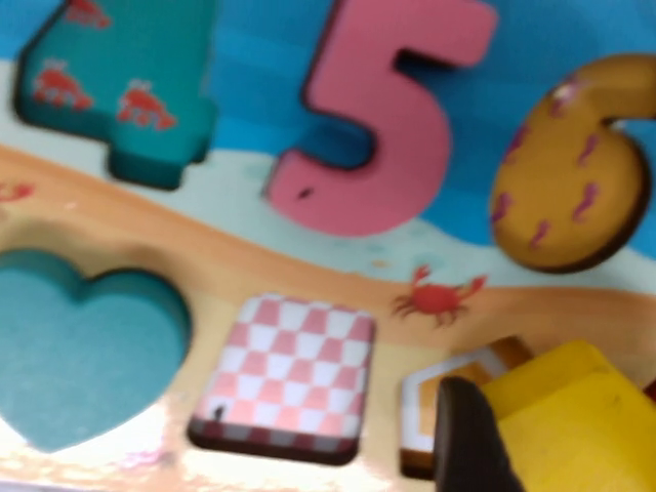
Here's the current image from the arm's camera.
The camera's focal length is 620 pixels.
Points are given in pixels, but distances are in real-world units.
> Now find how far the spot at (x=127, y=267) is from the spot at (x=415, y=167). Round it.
The distance separating the spot at (x=415, y=167) and the spot at (x=127, y=267) is roughly 2 in.
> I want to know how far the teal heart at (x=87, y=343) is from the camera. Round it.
In this image, the depth of the teal heart at (x=87, y=343) is roughly 4 in.
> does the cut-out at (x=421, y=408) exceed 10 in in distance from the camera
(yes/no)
no
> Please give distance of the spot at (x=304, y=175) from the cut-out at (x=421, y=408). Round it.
Measured in 3D, the distance from the spot at (x=304, y=175) to the cut-out at (x=421, y=408) is 2 in.
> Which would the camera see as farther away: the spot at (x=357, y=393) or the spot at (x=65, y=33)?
Of the pair the spot at (x=357, y=393) and the spot at (x=65, y=33), the one farther out is the spot at (x=357, y=393).
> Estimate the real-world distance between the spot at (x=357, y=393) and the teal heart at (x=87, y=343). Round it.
distance from the spot at (x=357, y=393) to the teal heart at (x=87, y=343) is roughly 2 in
